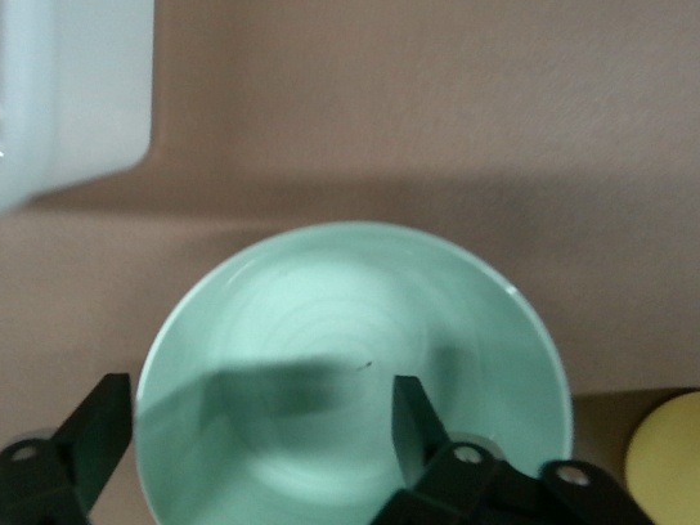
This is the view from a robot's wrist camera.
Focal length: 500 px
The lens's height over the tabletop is 174 millimetres.
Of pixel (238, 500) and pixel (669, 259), pixel (238, 500) is higher.
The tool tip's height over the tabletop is 17 millimetres.
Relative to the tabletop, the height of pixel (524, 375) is 31 millimetres.
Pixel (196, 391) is 16 millimetres above the tabletop.
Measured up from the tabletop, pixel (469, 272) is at 20 millimetres.
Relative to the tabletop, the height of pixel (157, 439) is 40 millimetres.
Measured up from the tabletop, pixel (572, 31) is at 0 millimetres.
